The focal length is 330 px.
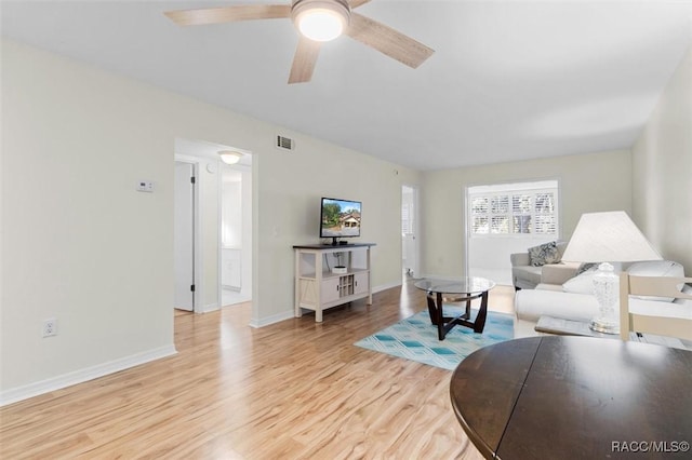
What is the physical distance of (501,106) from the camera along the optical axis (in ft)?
10.7

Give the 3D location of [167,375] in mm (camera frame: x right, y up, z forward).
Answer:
(-1339, -1088, 2447)

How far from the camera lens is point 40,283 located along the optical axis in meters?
2.20

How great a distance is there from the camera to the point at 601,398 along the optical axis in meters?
0.74

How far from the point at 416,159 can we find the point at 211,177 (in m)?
3.37

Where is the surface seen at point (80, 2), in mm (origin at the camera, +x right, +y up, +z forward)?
(-1431, 1227, 1764)

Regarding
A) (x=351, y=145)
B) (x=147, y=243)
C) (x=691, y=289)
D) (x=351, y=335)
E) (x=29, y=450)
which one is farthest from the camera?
(x=351, y=145)

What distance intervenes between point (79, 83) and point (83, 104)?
142mm

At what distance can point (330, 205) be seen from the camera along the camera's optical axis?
13.9 feet

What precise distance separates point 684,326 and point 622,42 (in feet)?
6.36

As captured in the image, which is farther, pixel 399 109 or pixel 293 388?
pixel 399 109

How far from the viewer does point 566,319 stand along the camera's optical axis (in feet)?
6.81

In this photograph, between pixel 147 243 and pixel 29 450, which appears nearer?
pixel 29 450

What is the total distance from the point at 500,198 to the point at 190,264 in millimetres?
7171

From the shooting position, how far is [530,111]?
135 inches

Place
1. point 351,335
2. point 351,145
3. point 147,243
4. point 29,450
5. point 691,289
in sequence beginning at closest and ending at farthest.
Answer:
point 29,450 → point 691,289 → point 147,243 → point 351,335 → point 351,145

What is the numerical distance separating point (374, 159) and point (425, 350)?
3507 mm

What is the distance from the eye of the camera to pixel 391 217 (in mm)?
6023

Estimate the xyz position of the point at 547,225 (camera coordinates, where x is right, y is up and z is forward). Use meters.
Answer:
(4.65, 0.11, 7.55)

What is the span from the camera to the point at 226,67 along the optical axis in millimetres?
2449

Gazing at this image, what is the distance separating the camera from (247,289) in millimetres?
5371

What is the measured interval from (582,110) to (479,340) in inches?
103

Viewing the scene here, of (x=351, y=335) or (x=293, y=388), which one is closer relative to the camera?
(x=293, y=388)
